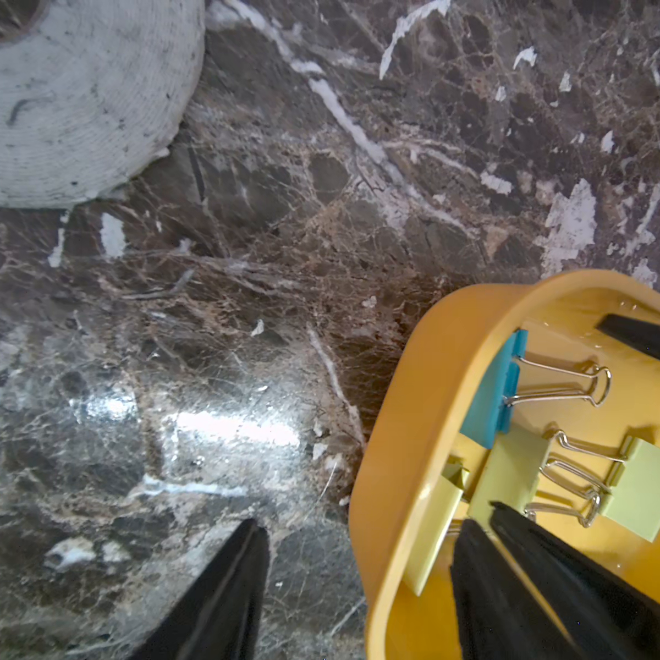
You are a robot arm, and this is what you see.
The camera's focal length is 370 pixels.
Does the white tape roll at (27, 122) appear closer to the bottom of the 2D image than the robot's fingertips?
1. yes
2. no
2
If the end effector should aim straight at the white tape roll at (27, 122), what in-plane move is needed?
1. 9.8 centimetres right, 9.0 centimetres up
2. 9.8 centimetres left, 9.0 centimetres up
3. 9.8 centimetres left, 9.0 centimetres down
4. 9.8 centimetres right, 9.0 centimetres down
2
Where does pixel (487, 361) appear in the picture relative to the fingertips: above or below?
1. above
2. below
1
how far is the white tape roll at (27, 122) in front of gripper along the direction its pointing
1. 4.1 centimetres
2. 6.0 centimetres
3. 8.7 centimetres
2
